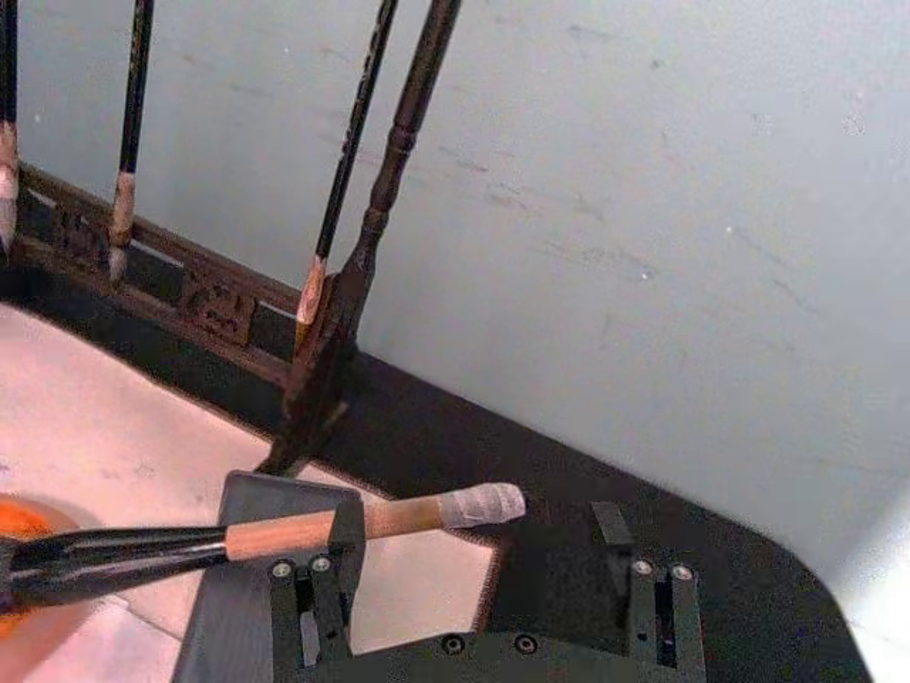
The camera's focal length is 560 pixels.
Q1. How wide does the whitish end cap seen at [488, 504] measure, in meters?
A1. 0.014 m

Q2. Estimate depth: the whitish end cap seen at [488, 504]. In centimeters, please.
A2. It's roughly 21.9 cm from the lens.

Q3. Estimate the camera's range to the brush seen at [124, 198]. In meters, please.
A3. Roughly 0.300 m.

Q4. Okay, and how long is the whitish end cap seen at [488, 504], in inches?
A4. Maybe 1.3 in.

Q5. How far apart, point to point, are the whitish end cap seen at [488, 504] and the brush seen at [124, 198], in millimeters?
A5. Roughly 251 mm in a straight line.

